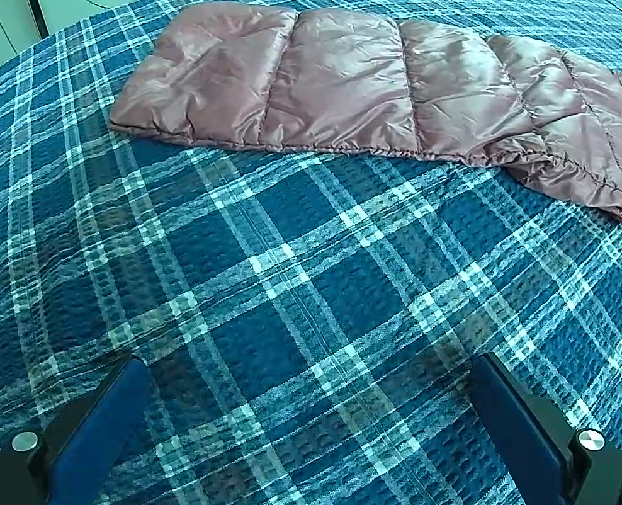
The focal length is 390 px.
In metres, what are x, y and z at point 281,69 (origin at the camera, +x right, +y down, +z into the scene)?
(-0.013, -0.082, 0.162)

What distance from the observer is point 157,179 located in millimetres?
147

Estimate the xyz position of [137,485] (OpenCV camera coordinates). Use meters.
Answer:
(-0.049, 0.066, 0.087)

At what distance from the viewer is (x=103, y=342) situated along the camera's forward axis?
0.109 meters

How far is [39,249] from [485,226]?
0.174 metres

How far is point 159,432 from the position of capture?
0.096 metres

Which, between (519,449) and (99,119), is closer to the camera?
(519,449)

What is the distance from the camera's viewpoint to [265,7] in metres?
0.201

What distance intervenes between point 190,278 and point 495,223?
11.2cm

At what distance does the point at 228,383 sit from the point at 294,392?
0.019 m

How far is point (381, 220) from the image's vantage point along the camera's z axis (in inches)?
5.36

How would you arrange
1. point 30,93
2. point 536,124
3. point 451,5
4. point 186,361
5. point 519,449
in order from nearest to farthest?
point 519,449 → point 186,361 → point 536,124 → point 30,93 → point 451,5

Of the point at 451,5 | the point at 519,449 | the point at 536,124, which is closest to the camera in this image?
the point at 519,449

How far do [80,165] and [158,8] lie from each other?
0.191 meters

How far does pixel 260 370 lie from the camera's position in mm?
108

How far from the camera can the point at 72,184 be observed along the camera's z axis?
0.482 ft

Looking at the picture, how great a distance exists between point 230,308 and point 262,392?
0.092ft

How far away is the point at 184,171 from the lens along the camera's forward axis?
14.9cm

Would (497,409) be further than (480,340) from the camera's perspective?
No

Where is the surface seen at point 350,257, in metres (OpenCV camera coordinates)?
(0.013, 0.002, 0.128)

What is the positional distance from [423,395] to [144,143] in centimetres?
15.0

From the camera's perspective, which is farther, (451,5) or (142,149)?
(451,5)

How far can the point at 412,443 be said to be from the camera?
0.319 feet
